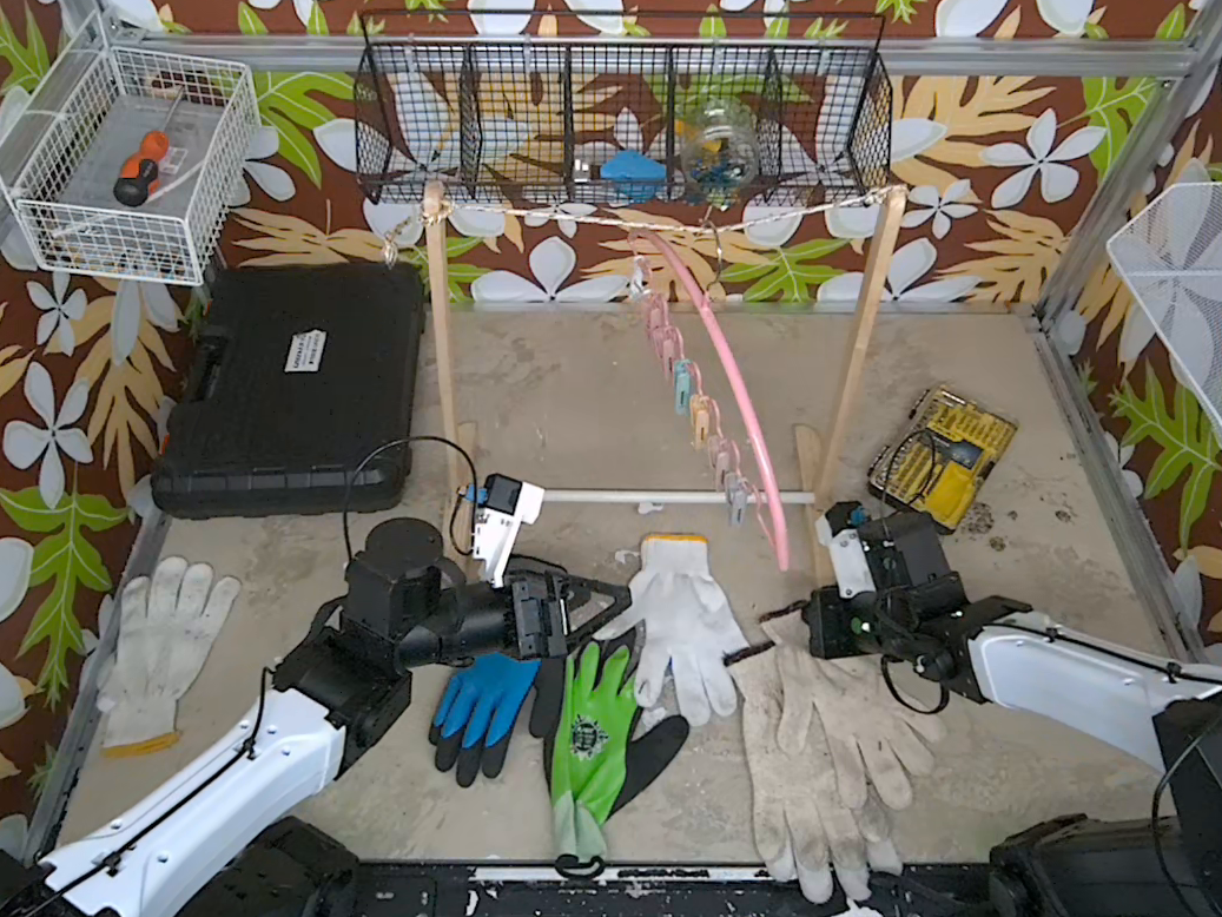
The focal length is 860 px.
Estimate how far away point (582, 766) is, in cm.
83.7
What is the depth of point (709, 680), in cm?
89.1
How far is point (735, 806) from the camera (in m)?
0.82
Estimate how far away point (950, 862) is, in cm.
79.6
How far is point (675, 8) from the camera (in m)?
0.93
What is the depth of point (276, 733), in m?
0.56
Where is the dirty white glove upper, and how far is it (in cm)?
(859, 713), 86.3 cm
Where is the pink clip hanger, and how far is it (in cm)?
(771, 513), 72.3 cm
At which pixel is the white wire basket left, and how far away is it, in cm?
(131, 160), 82.7 cm
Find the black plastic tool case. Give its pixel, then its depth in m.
(297, 398), 1.042 m
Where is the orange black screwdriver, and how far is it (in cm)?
(141, 177), 81.5 cm
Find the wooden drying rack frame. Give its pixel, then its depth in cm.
(824, 481), 96.9 cm
